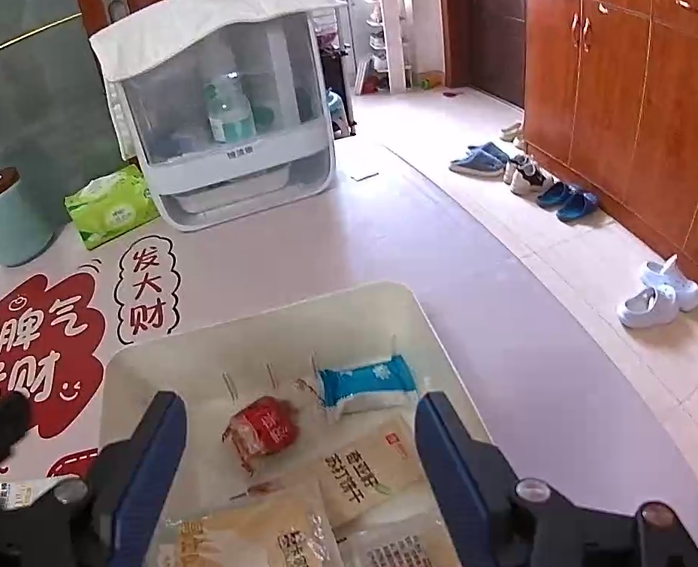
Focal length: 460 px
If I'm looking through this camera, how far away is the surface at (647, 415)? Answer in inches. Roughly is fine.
12
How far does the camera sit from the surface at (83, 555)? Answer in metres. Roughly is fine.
0.06
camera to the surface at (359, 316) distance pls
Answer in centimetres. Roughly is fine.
36
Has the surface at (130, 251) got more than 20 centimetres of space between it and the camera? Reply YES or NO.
YES.
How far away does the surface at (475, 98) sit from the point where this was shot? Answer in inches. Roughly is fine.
109
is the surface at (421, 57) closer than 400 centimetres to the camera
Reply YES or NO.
YES.
